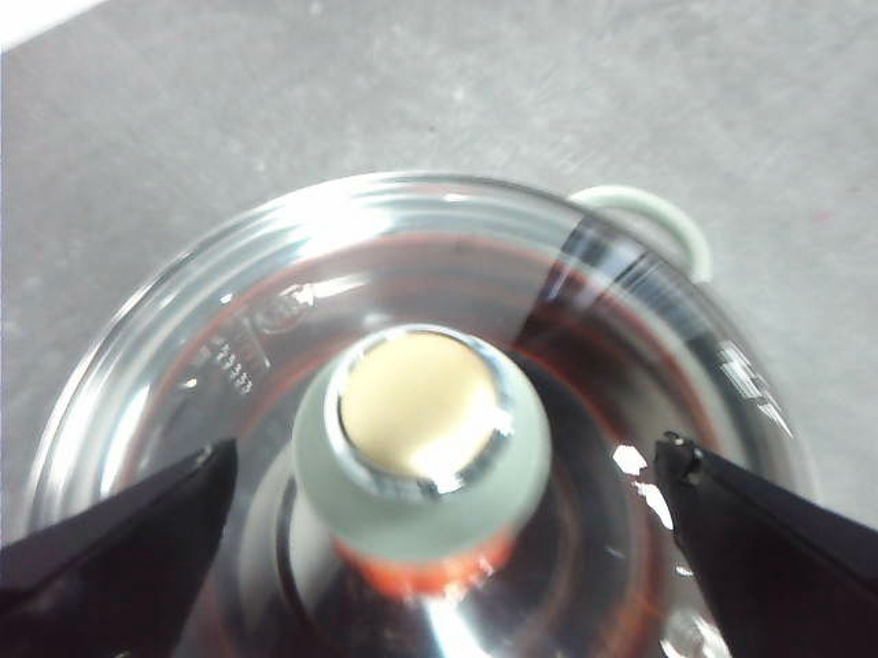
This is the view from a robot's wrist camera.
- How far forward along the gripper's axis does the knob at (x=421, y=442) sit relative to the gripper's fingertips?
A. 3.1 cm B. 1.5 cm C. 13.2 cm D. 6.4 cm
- B
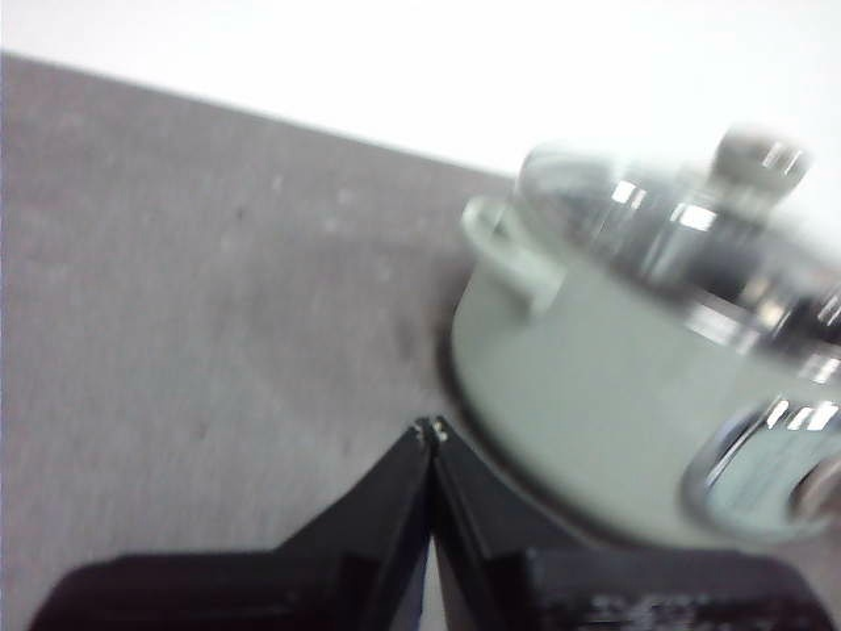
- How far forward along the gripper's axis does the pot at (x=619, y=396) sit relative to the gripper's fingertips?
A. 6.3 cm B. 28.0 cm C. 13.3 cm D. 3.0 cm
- C
